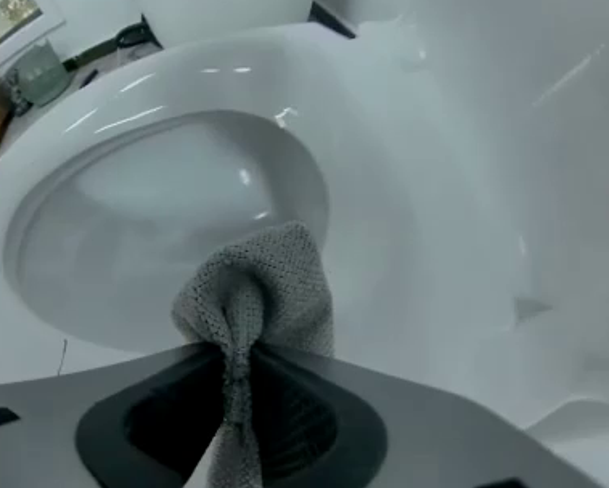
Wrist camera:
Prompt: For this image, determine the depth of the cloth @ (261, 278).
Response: I'd say 0.102m.

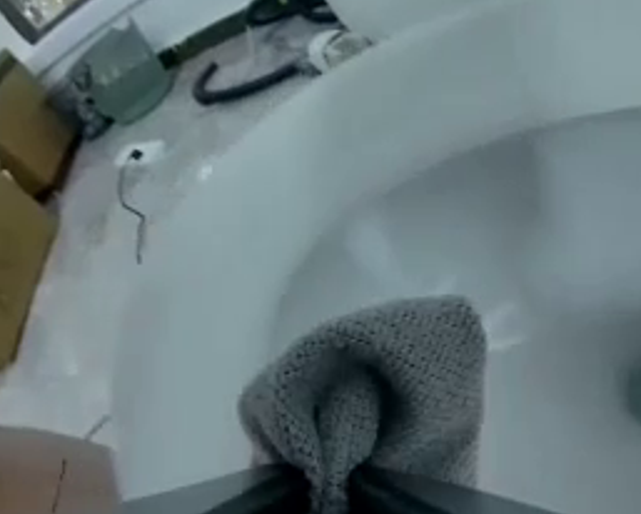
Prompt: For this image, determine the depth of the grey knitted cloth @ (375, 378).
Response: I'd say 0.101m.

